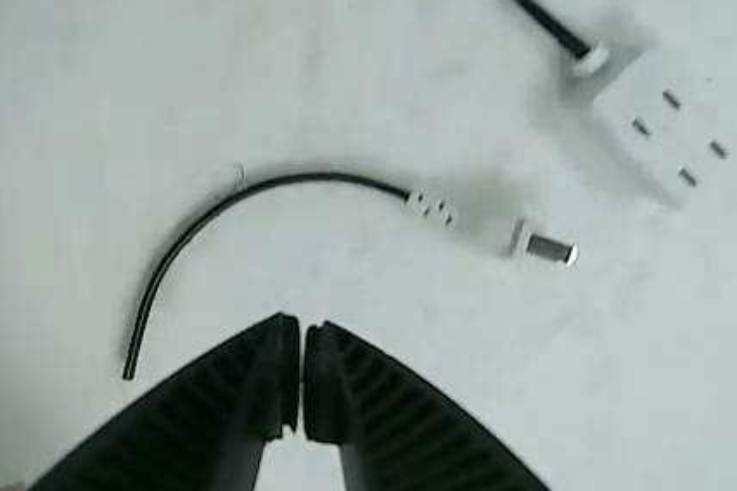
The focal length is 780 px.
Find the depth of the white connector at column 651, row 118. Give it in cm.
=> 26.1
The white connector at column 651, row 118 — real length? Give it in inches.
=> 1.9
